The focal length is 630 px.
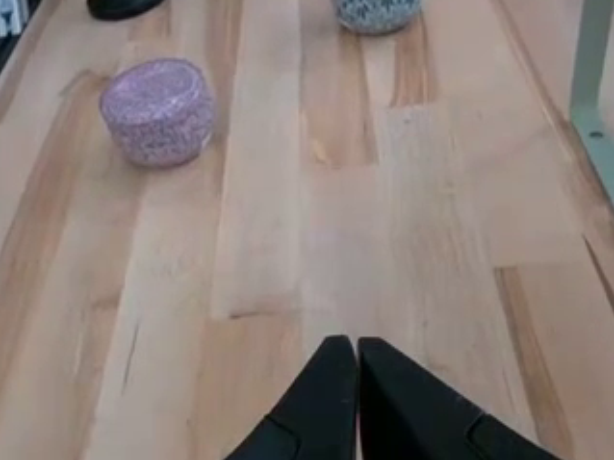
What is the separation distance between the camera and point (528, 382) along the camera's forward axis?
242 millimetres

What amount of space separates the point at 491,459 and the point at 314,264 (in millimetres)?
239

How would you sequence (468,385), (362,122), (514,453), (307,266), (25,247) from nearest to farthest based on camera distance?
(514,453) < (468,385) < (307,266) < (25,247) < (362,122)

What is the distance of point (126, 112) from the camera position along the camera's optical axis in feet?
1.138

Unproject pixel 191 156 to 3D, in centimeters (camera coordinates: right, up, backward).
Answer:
(-6.7, 4.2, -36.7)

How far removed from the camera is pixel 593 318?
0.843 ft

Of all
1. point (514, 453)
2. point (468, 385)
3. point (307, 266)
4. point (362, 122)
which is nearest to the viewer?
point (514, 453)

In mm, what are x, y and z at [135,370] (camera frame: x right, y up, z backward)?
(-76, -62, -275)

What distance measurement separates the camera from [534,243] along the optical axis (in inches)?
11.39

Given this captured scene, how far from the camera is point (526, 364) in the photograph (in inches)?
9.74

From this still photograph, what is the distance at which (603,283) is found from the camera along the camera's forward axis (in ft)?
0.880

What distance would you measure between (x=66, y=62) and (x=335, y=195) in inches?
10.54

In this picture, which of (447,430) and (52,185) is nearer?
(447,430)

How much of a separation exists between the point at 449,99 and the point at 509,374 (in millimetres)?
186

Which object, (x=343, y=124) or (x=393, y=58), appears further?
(x=393, y=58)

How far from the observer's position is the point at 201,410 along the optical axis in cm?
25.6

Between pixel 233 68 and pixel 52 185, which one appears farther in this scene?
pixel 233 68

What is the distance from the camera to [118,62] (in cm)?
46.6

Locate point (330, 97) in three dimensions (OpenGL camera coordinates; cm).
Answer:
(1.4, 8.2, -39.4)

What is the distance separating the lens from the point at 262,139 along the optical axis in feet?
1.231

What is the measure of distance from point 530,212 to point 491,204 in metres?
0.019

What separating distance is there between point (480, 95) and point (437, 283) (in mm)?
144

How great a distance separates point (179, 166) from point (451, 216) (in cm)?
16.1
